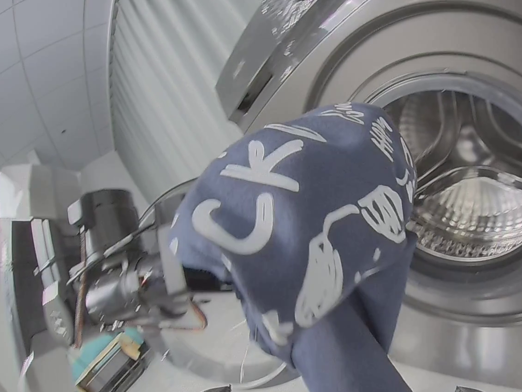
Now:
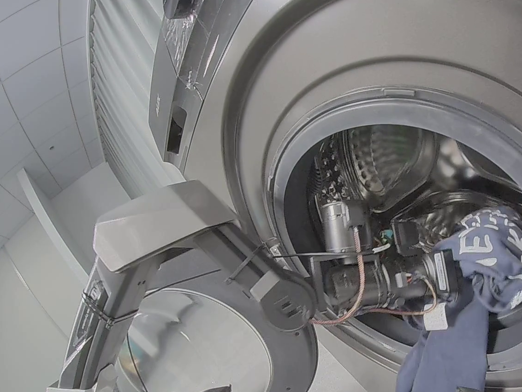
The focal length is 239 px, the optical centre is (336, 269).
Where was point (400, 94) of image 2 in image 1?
[457, 72]
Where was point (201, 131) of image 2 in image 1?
[286, 90]
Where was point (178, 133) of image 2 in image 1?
[254, 93]
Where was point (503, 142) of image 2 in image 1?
[514, 101]
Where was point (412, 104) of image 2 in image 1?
[463, 78]
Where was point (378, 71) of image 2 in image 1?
[444, 58]
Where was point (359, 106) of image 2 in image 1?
[430, 77]
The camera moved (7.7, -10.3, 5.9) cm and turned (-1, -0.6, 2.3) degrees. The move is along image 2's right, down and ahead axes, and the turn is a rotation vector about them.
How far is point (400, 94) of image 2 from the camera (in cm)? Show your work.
In image 1: (457, 72)
Lens distortion: too large to triangulate
Depth by eye ≈ 11.7 cm
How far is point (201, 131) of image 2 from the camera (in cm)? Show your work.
In image 1: (286, 90)
Lens distortion: too large to triangulate
Depth by eye ≈ 23.4 cm
